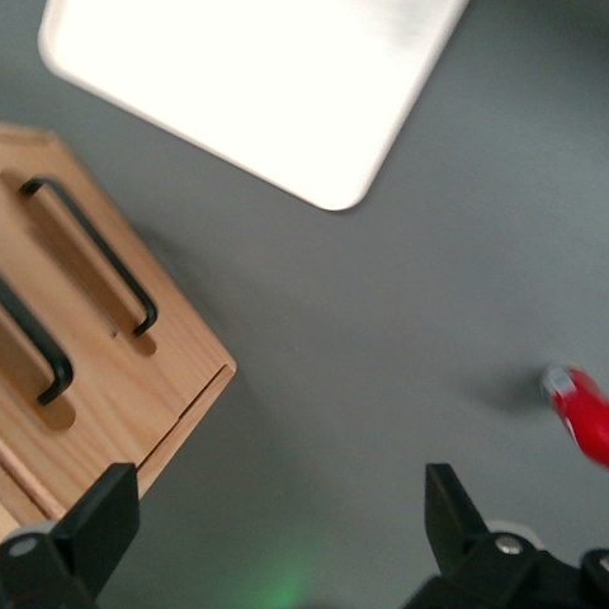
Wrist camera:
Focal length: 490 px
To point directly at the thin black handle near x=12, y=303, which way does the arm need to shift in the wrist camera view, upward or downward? Move up in the image.
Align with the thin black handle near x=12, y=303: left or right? Left.
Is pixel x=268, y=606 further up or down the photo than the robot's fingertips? In the photo, pixel x=268, y=606 appears further down.
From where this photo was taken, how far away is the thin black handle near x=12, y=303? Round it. Approximately 31 centimeters.
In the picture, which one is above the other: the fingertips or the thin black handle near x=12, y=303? The thin black handle near x=12, y=303 appears above the fingertips in the picture.
